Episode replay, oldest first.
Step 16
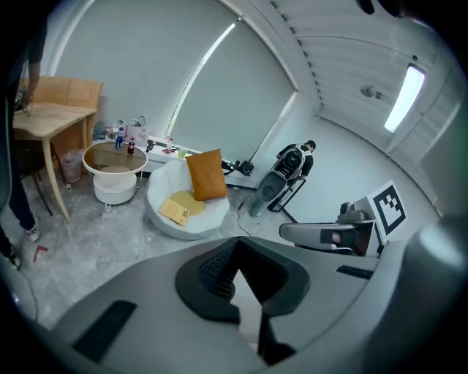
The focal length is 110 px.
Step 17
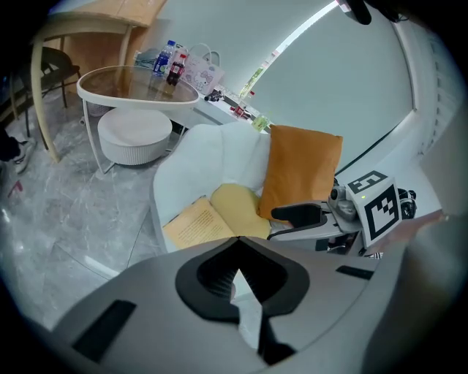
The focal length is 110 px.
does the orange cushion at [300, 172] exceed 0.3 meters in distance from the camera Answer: Yes
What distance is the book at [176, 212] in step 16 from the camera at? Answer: 0.87 meters
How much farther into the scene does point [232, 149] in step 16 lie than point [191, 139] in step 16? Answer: 0.55 meters
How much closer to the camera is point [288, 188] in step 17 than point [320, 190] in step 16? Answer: 1.85 meters
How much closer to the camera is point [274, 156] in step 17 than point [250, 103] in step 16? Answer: 1.06 meters
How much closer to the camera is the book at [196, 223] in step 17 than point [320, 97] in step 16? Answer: 1.56 meters
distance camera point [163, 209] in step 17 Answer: 0.31 meters
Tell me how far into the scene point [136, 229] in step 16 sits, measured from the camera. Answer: 0.75 meters
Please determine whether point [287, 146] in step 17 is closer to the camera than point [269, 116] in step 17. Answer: Yes
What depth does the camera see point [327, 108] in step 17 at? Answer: 0.75 meters
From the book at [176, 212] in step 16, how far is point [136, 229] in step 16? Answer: 0.43 meters
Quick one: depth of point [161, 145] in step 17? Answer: 0.55 meters
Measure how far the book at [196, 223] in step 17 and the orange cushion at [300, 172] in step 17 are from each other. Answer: 0.48 meters
